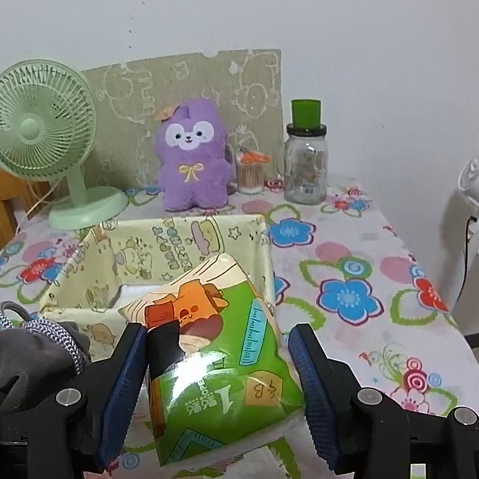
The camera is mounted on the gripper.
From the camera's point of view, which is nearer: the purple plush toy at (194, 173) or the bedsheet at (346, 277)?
the bedsheet
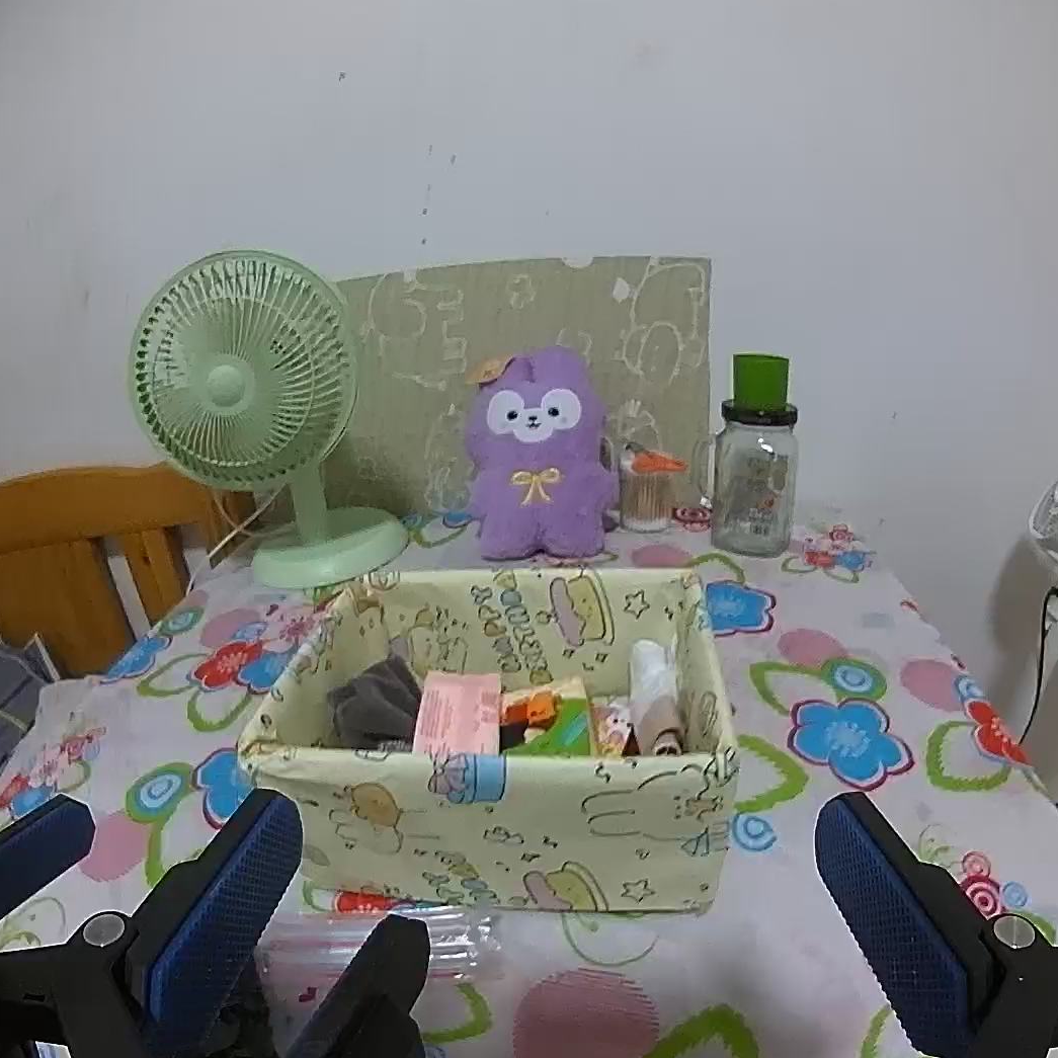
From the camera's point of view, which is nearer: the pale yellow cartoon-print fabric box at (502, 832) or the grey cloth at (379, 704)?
the pale yellow cartoon-print fabric box
